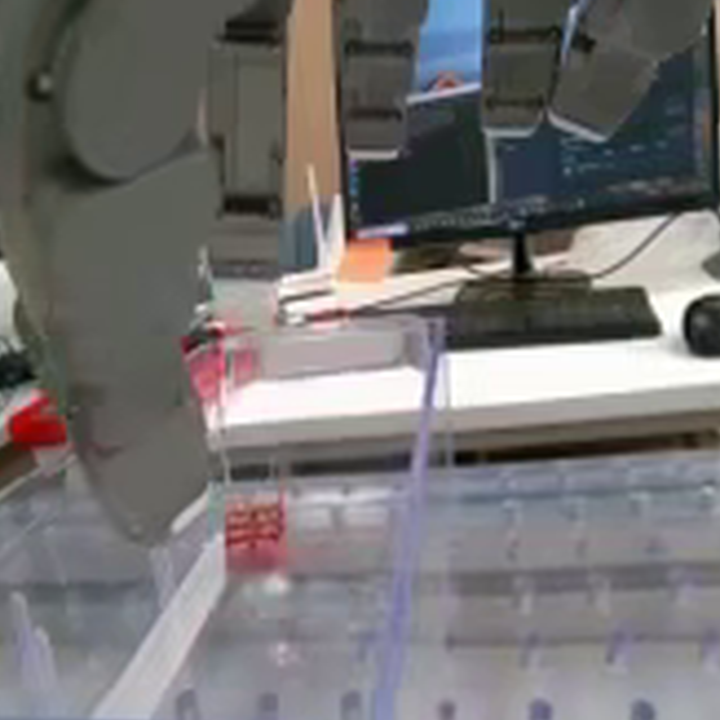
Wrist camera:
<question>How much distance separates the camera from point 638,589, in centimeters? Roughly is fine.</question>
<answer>19cm</answer>
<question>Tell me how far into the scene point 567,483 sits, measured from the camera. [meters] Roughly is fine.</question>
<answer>0.26m</answer>
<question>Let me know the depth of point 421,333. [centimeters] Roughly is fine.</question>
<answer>24cm</answer>
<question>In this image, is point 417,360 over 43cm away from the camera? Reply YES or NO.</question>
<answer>NO</answer>
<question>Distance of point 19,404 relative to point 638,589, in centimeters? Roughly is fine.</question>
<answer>80cm</answer>
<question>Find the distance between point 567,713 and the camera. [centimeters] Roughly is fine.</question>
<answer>16cm</answer>
